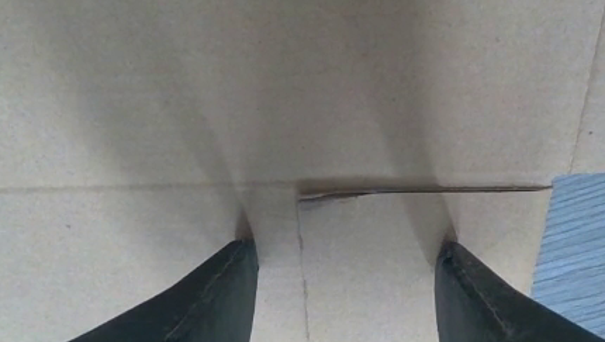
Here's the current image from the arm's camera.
**Would the spot at pixel 517,245 be farther from the viewpoint than the spot at pixel 315,49? Return a boolean.**
true

**From the camera's point of view, is the spot at pixel 403,124 more than 10 cm away? Return a boolean.**
true

**Has the spot at pixel 427,49 got more than 5.6 cm of space between it and the camera? Return a boolean.**
true

**Let me know the depth of the spot at pixel 231,47.**
12.0 cm

**Say the depth of the spot at pixel 553,85.**
12.0 cm

**What distance is the spot at pixel 448,13 from the camera at?**
11.3 cm

**Taking depth into account, what's the distance between the spot at pixel 427,49 and the spot at pixel 403,124?**
1.7 cm

